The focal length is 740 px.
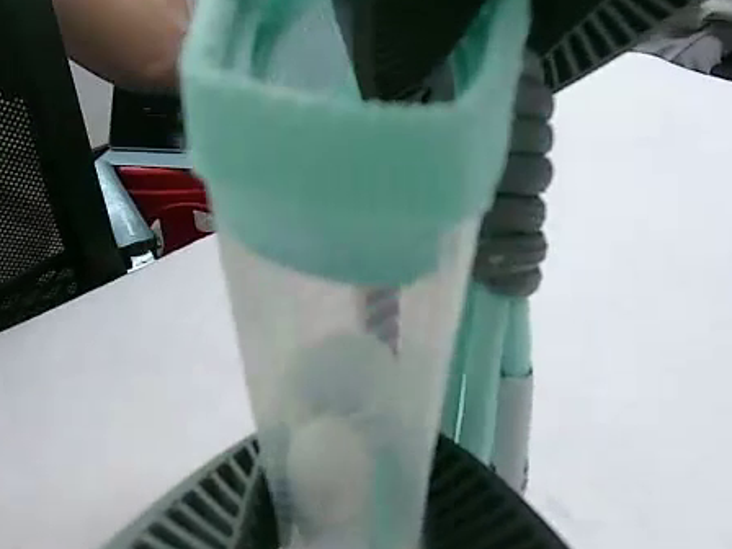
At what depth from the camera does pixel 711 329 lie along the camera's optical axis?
34.6 cm

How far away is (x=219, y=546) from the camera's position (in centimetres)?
9.7

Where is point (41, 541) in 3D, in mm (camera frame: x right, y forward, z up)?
(-126, 283, -104)

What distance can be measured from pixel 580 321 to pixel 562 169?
0.491ft

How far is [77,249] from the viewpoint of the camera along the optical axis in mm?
558

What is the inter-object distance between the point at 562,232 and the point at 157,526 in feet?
1.167

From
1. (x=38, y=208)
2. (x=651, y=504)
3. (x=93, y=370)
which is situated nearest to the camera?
(x=651, y=504)

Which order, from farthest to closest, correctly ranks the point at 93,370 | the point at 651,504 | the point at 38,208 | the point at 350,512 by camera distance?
1. the point at 38,208
2. the point at 93,370
3. the point at 651,504
4. the point at 350,512

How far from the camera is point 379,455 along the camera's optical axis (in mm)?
105

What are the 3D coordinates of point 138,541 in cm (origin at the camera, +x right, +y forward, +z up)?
(-3.0, 9.5, -3.5)

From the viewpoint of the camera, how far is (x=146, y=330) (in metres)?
0.384

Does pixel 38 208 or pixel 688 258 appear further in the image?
pixel 38 208

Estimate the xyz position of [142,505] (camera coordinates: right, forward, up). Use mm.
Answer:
(-90, 293, -93)

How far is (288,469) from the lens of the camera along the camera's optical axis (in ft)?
0.363

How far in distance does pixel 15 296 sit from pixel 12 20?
204mm

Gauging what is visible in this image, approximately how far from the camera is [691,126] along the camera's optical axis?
50.4 centimetres

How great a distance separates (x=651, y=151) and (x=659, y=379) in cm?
21.1

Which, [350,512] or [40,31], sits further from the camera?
[40,31]

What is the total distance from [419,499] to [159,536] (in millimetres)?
38

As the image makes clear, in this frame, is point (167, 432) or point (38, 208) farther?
point (38, 208)

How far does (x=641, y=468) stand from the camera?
0.939 feet

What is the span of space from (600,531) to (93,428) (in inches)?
8.61

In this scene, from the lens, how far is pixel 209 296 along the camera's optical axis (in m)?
0.402
